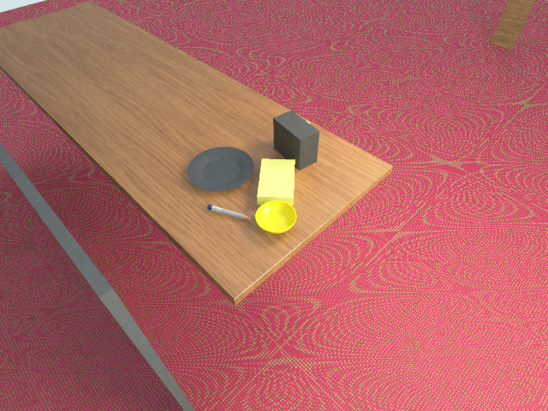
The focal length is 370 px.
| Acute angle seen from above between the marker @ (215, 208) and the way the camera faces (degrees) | 67 deg |
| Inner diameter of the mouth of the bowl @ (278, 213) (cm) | 10.1cm |
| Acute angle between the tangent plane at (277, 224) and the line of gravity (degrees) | 90 deg |
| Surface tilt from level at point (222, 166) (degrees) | 0 deg |
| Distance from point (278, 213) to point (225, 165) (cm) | 25.4cm |
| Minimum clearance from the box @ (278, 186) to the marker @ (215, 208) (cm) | 5.3cm |
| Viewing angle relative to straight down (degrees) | 42 deg |
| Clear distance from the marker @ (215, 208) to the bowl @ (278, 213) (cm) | 2.3cm |
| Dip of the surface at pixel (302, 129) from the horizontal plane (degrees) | 0 deg |
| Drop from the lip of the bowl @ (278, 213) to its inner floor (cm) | 2.6cm |
